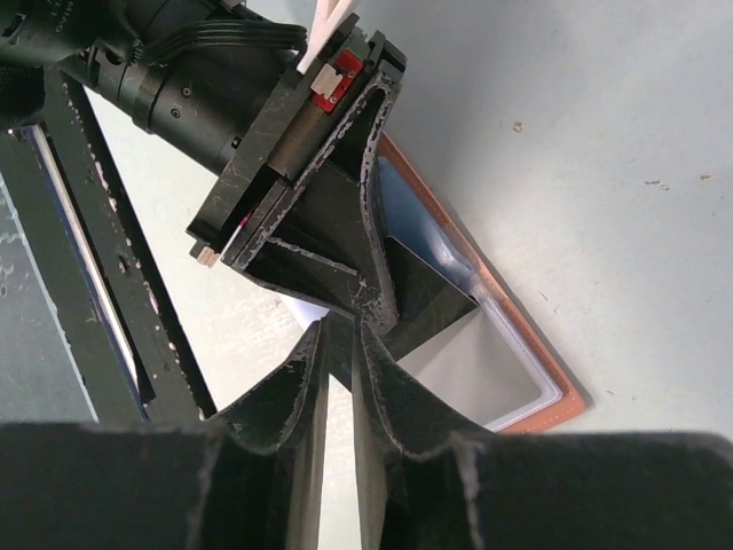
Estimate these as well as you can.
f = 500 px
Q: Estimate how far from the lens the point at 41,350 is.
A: 41.9 centimetres
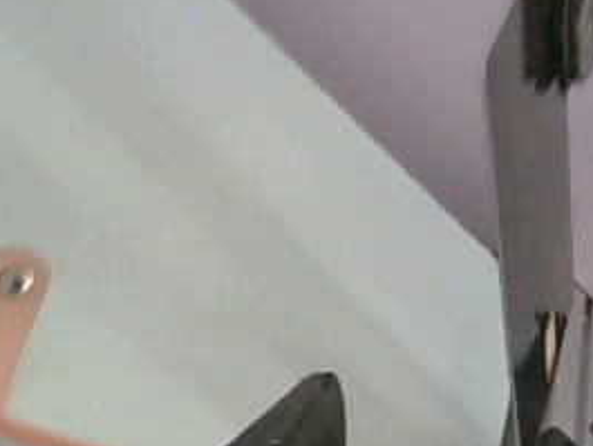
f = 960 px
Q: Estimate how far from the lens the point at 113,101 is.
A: 48.7 centimetres
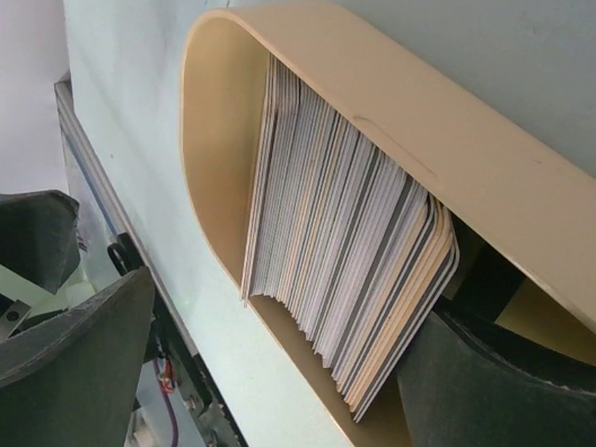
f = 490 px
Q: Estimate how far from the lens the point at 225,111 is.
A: 18.8 centimetres
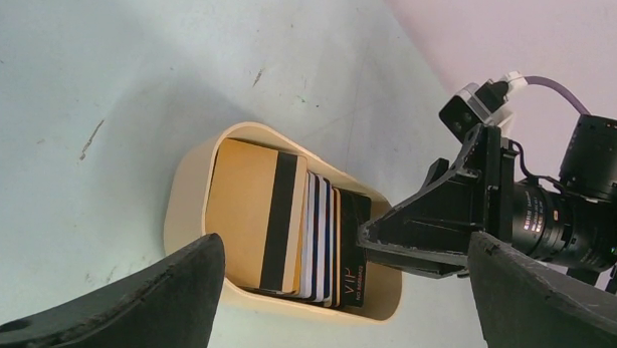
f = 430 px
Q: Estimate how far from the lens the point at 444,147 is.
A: 58.6 centimetres
